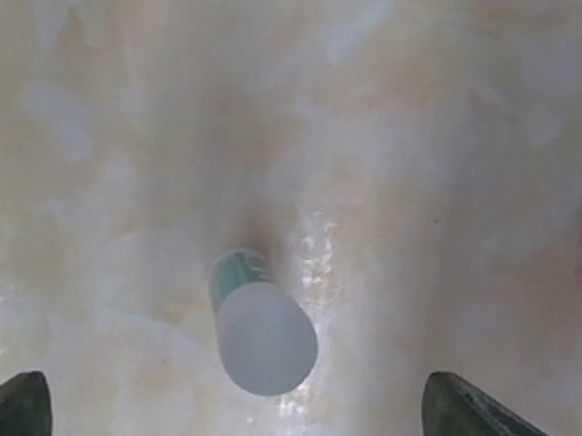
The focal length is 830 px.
Would the point at <311, 6> be more than 39 cm from the camera in this shot?
no
What distance separates the point at <207, 43> from the camera?
From the viewpoint of this photo, the point at <207, 43> is 23.7 cm away.
Camera distance of the point at <190, 228>?
Along the camera's viewing axis, the point at <190, 228> is 24.1 cm out.
